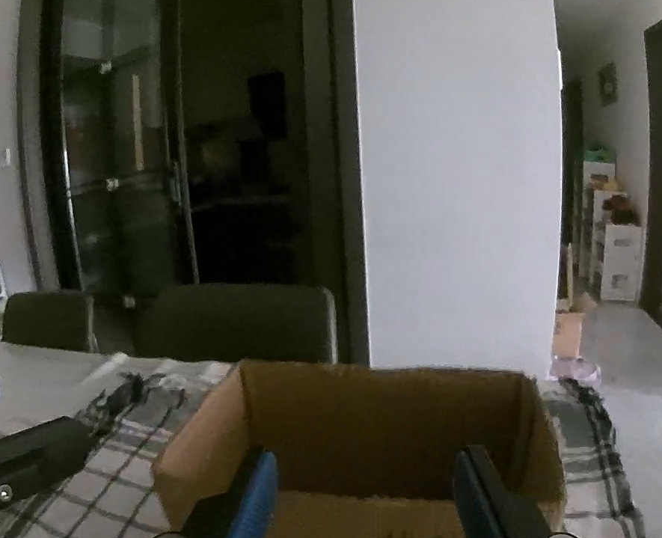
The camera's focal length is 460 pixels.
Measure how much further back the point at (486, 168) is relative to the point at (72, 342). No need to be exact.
It's 0.4 m farther away.

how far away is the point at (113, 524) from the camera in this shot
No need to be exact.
0.4 m, roughly.

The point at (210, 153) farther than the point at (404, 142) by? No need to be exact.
0.3 m farther.

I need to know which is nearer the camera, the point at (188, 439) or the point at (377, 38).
Closer: the point at (188, 439)

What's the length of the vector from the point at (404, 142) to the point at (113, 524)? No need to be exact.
It's about 1.2 m.

